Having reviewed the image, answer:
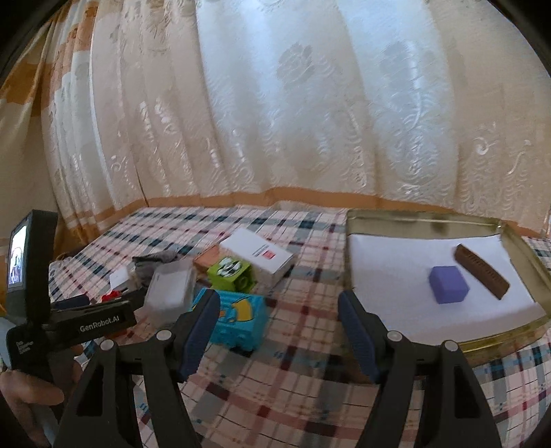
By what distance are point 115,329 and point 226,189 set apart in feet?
1.155

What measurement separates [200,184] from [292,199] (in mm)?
206

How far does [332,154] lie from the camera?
1.035 ft

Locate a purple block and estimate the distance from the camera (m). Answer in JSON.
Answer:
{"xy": [448, 284], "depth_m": 0.157}

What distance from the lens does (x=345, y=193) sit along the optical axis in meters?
0.345

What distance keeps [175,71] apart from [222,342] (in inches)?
18.16

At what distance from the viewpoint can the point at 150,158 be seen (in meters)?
0.432

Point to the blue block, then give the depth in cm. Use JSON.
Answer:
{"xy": [238, 317], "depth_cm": 16.0}

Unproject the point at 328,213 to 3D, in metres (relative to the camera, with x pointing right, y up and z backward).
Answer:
(0.087, 0.042, -0.361)

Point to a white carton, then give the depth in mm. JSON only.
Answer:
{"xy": [258, 257], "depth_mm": 229}

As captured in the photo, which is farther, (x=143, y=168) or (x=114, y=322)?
(x=143, y=168)

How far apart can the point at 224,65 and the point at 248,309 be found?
1.235 ft

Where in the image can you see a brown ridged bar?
(480, 271)

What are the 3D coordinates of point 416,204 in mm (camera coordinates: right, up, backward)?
(236, 56, -301)

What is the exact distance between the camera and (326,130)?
0.294 meters

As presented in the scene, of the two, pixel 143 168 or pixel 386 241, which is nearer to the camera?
pixel 386 241

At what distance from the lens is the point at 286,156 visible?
364 mm

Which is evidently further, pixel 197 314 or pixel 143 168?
pixel 143 168

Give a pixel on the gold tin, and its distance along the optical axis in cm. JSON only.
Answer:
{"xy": [424, 217], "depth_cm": 24.1}

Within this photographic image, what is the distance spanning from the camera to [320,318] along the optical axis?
0.187 meters

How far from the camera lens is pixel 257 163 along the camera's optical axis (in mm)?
372

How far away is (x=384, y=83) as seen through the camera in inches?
8.67
